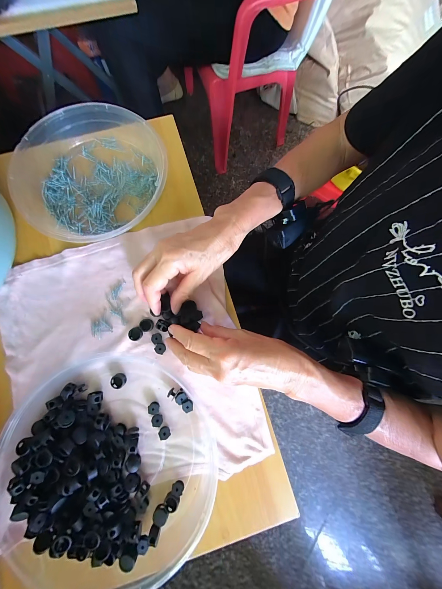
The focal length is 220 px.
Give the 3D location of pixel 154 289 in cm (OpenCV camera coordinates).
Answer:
(-7.5, -0.6, 24.0)

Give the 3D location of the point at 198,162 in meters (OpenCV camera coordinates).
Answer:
(-0.105, -0.604, 0.973)

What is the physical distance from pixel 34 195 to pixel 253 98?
1000 millimetres

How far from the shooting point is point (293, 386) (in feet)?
0.756

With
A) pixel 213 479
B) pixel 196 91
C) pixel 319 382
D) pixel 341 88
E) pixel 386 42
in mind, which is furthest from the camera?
pixel 196 91

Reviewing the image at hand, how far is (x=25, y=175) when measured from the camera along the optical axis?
0.964 ft

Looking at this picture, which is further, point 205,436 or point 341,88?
point 341,88

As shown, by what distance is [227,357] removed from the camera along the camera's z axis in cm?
21.0

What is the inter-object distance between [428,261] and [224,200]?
86.7 centimetres

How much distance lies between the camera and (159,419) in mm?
271

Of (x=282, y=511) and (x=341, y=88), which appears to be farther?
(x=341, y=88)

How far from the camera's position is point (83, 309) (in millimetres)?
293

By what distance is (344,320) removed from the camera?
0.306 meters

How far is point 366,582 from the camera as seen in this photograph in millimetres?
716

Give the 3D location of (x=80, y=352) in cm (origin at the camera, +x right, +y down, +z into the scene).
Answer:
(-18.4, 7.5, 28.4)

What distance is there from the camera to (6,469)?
242mm

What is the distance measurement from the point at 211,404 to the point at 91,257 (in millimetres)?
257

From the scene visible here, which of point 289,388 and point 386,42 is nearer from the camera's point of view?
point 289,388

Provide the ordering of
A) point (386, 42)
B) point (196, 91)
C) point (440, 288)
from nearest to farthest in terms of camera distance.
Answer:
1. point (440, 288)
2. point (386, 42)
3. point (196, 91)

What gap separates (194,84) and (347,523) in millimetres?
1744

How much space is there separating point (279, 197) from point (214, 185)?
78.0cm

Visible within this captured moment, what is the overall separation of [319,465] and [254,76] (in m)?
1.246

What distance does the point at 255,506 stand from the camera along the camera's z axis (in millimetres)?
274
